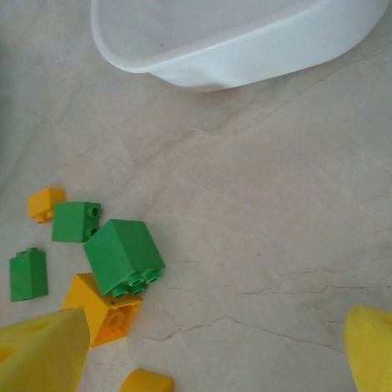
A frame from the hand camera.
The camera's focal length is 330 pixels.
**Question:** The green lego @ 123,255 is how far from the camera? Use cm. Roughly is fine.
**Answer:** Around 20 centimetres.

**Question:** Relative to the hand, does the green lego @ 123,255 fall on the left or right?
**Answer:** Should be left.

